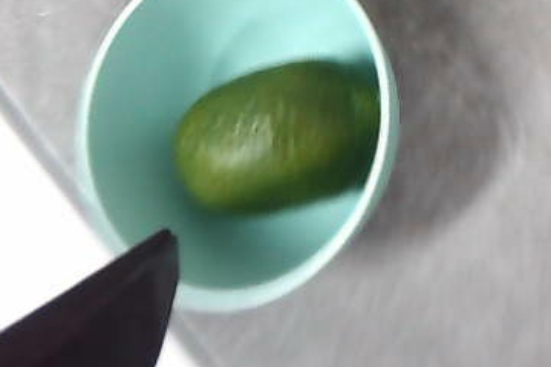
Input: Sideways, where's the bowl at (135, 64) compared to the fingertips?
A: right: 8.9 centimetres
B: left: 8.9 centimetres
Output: B: left: 8.9 centimetres
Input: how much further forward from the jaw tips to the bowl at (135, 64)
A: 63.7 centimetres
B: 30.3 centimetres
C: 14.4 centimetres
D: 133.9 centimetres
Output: C: 14.4 centimetres
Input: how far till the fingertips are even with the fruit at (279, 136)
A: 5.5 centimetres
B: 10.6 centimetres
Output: B: 10.6 centimetres
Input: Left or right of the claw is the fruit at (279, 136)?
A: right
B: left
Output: B: left
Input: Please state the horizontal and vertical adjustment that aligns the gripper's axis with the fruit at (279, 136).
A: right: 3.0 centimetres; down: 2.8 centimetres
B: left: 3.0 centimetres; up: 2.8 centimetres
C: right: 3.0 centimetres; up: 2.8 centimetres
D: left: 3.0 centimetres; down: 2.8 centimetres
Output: D: left: 3.0 centimetres; down: 2.8 centimetres
